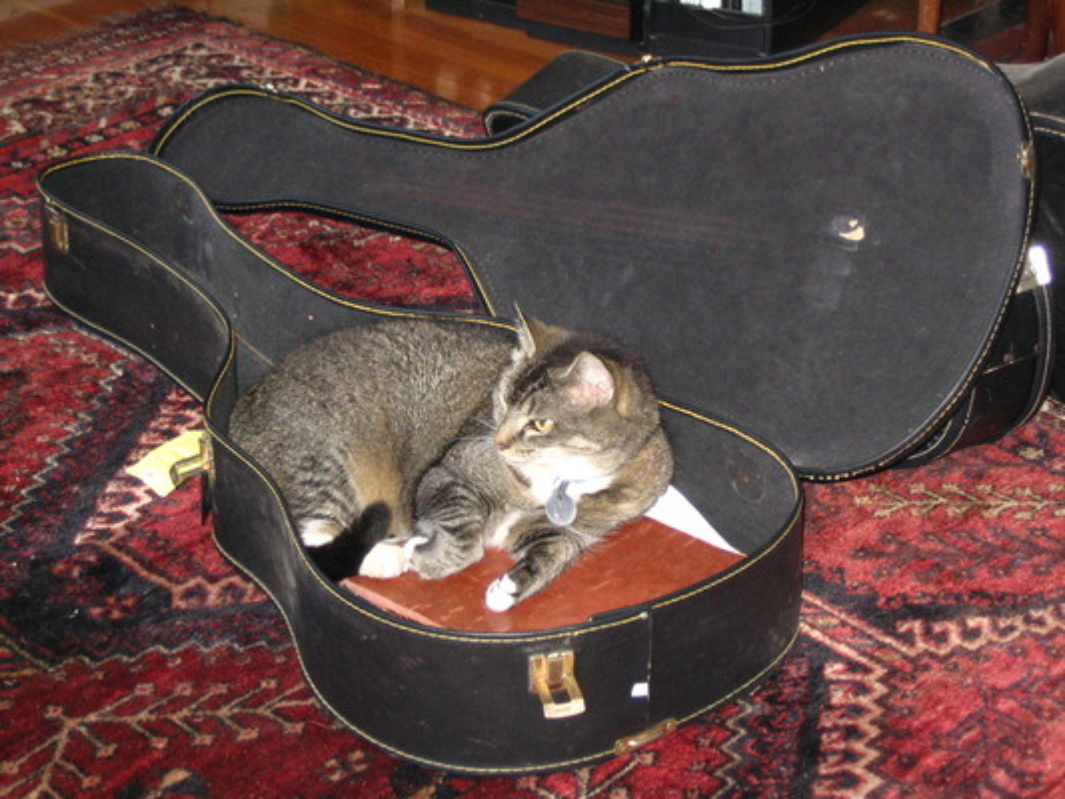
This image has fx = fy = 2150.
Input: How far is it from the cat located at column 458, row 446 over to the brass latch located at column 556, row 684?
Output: roughly 0.37 m
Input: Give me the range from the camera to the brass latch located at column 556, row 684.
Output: roughly 1.82 m
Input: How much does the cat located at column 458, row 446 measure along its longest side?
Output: roughly 0.42 m
